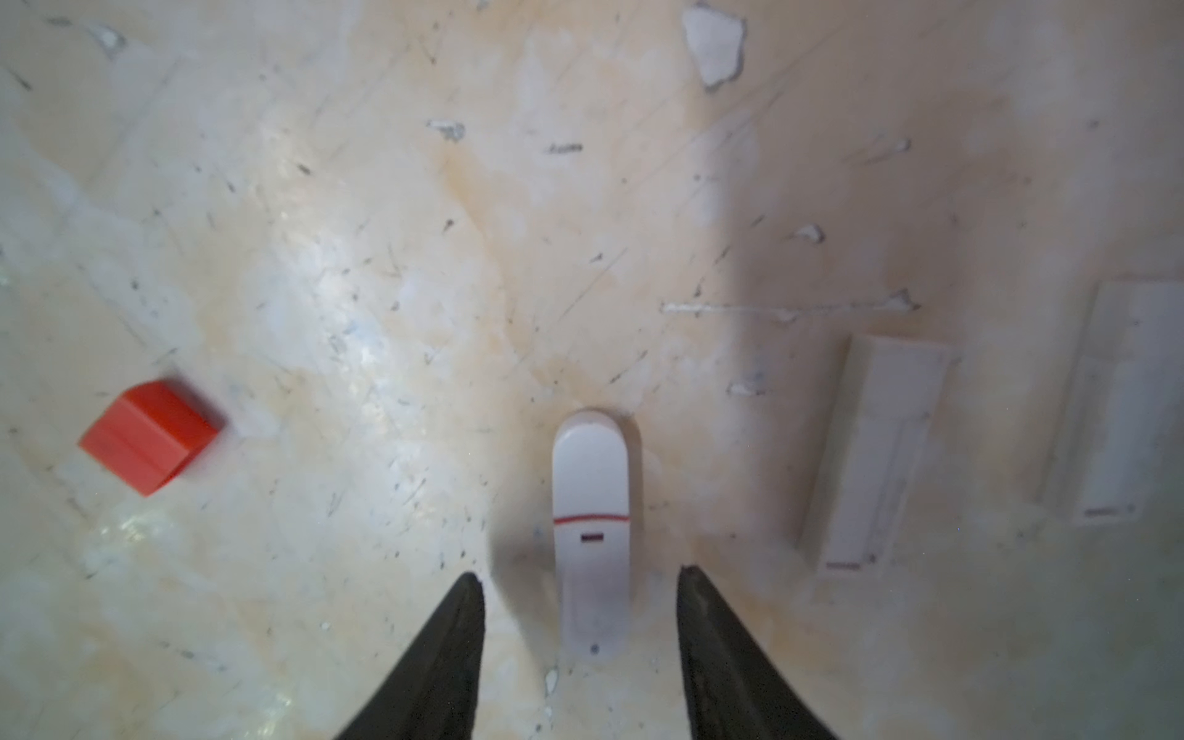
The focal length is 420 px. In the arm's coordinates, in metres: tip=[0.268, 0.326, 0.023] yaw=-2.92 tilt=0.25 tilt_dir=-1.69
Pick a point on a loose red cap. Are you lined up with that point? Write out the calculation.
Loose red cap: at (151, 435)
Where the gripper would land: (579, 576)
Gap right in the image ≈ -0.088 m
Gap up in the image ≈ 0.036 m
Image right, in the arm's axes = (cos(yaw), sin(yaw)) = (cos(-2.92), sin(-2.92)) = (-0.976, -0.220)
Image up, in the arm's axes = (-sin(yaw), cos(yaw)) = (0.220, -0.976)
Move = gap right · image right + gap up · image up = -0.088 · (-0.976, -0.220) + 0.036 · (0.220, -0.976) = (0.094, -0.016) m
Goal = tip + move = (0.268, 0.326) + (0.094, -0.016) = (0.362, 0.310) m
Distance to move = √(0.094² + (-0.016)²) = 0.095 m
Lined up (within 0.02 m)? 0.095 ≥ 0.02, so no
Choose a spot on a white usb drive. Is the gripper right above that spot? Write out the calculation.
White usb drive: at (591, 473)
Where the gripper would land: (579, 576)
Gap right in the image ≈ 0.003 m
Gap up in the image ≈ 0.025 m
Image right, in the arm's axes = (cos(yaw), sin(yaw)) = (cos(-2.92), sin(-2.92)) = (-0.976, -0.220)
Image up, in the arm's axes = (-sin(yaw), cos(yaw)) = (0.220, -0.976)
Move = gap right · image right + gap up · image up = 0.003 · (-0.976, -0.220) + 0.025 · (0.220, -0.976) = (0.003, -0.025) m
Goal = tip + move = (0.268, 0.326) + (0.003, -0.025) = (0.271, 0.301) m
Distance to move = √(0.003² + (-0.025)²) = 0.025 m
Lined up (within 0.02 m)? 0.025 ≥ 0.02, so no
